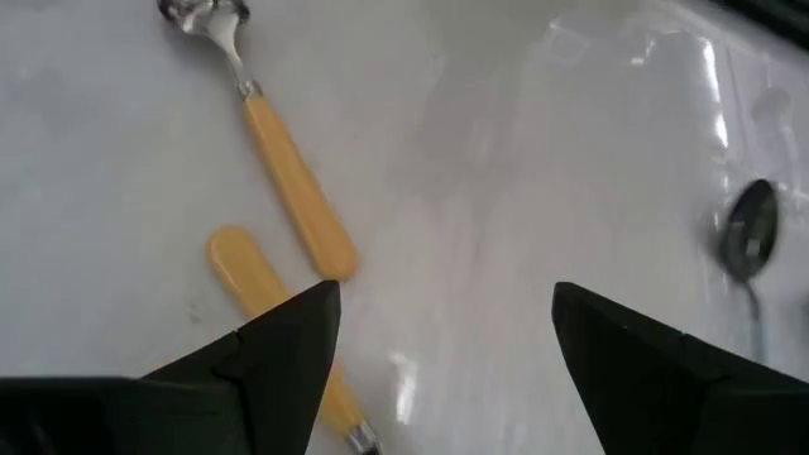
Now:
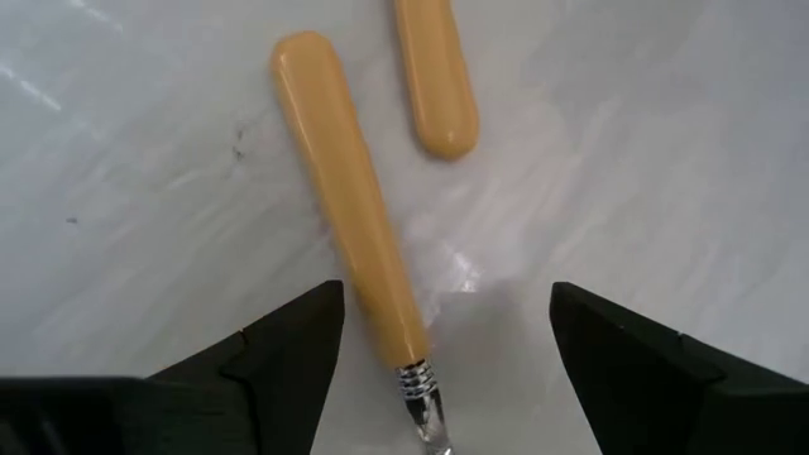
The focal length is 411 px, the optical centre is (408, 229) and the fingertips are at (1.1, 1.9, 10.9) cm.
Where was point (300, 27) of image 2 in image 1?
[221, 225]
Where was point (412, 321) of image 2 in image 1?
[349, 400]
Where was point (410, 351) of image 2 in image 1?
[351, 420]
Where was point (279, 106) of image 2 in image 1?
[217, 278]
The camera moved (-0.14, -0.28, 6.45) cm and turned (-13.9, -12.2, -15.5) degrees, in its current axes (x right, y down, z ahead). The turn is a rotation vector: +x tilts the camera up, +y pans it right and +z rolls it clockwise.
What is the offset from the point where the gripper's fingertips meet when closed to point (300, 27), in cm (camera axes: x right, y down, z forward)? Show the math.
Same point in image 1: (221, 225)
Lens distortion: small
Corrected for the turn = (221, 225) rotated by (13.9, 12.2, 15.5) degrees = (333, 90)
Parallax in y = 90 − 27 = 63 px
Pixels from centre = 90 − 229 = -139 px
Depth = (focal length × move down − pixels from centre × move ahead) / parallax = (411 × (-0.28) − (-139) × 6.45) / 63 = (-115.08 − (-896.55)) / 63 = 781.47 / 63 = 12.4 cm
Right of the camera = (x − centre x) × depth / focal length = (300 − 408) × 12.4 / 411 = -3.3 cm
Down from the camera = (y − centre y) × depth / focal length = (27 − 229) × 12.4 / 411 = -6.1 cm
Offset = (right, down, depth) − fingertips = (-3.3, -6.1, 12.4) − (1.1, 1.9, 10.9) = (-4.4, -8.0, 1.5) cm
Between the fingers? no
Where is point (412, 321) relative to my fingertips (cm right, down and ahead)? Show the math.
Same point in image 1: (349, 400)
Lens distortion: small
Corrected for the turn = (349, 400) rotated by (13.9, 12.2, 15.5) degrees = (410, 282)
Parallax in y = 282 − 321 = -39 px
Pixels from centre = 282 − 229 = 53 px
Depth = (focal length × move down − pixels from centre × move ahead) / parallax = (411 × (-0.28) − 53 × 6.45) / (-39) = (-115.08 − 341.85) / (-39) = -456.93 / (-39) = 11.7 cm
Right of the camera = (x − centre x) × depth / focal length = (412 − 408) × 11.7 / 411 = 0.1 cm
Down from the camera = (y − centre y) × depth / focal length = (321 − 229) × 11.7 / 411 = 2.6 cm
Offset = (right, down, depth) − fingertips = (0.1, 2.6, 11.7) − (1.1, 1.9, 10.9) = (-1.0, 0.7, 0.8) cm
Between the fingers? maybe
